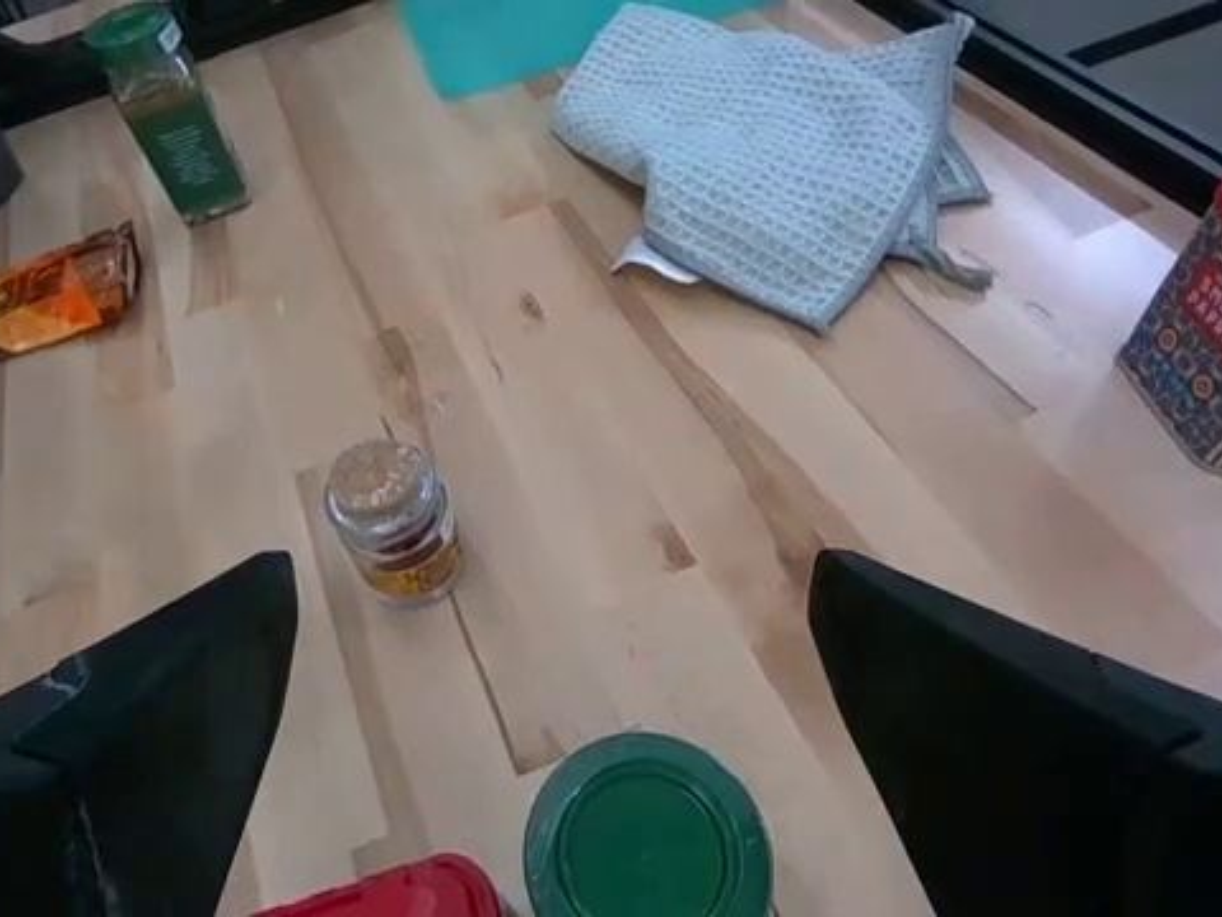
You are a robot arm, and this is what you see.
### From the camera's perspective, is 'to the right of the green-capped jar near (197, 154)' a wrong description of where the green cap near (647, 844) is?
no

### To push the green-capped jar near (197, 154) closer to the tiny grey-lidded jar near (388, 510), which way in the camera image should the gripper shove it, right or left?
right

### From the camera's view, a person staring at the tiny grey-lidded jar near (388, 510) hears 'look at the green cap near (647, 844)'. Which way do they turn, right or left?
right

